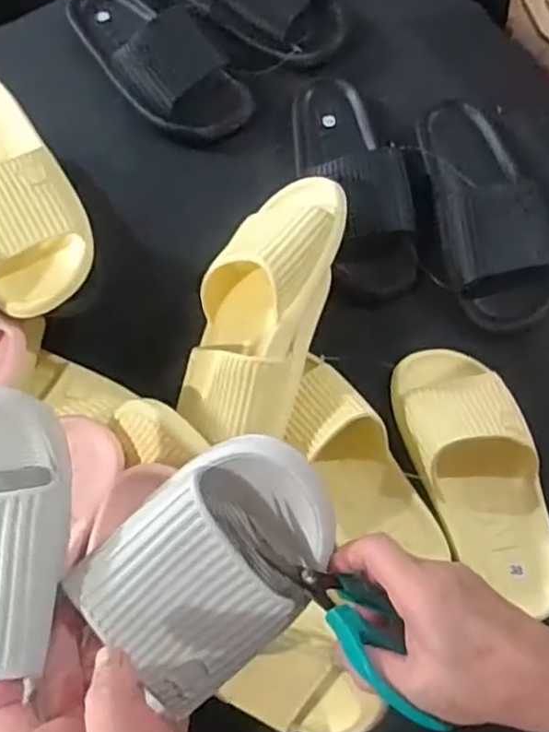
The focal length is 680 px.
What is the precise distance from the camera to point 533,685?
332 millimetres

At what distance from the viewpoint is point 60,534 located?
1.234 feet

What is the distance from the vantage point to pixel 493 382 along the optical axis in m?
0.612

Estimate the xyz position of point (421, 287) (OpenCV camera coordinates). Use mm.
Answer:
(145, -77, 671)

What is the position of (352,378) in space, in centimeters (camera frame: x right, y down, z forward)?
(7.5, 1.2, 64.9)

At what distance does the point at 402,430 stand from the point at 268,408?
0.132m

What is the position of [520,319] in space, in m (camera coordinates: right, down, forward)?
(0.243, -0.045, 0.668)

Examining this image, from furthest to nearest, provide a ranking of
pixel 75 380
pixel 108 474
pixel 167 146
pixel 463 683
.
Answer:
pixel 167 146 → pixel 75 380 → pixel 108 474 → pixel 463 683

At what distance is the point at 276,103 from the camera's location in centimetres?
77.4

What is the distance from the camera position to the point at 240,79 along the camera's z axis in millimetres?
784

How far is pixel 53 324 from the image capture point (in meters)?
0.646

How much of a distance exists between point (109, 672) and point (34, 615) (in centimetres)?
5.3

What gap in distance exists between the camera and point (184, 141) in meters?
0.784

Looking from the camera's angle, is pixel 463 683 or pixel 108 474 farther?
pixel 108 474

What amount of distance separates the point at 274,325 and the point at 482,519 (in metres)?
0.239

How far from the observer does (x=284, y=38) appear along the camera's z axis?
804mm

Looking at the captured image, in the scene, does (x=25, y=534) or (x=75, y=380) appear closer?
(x=25, y=534)

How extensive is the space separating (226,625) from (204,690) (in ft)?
0.128

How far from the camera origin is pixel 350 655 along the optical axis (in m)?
0.349

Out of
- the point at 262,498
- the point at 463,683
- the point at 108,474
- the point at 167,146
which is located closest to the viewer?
the point at 463,683

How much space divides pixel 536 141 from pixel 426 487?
1.400 feet

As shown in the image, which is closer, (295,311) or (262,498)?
(262,498)

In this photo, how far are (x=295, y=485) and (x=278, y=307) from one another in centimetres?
21.5
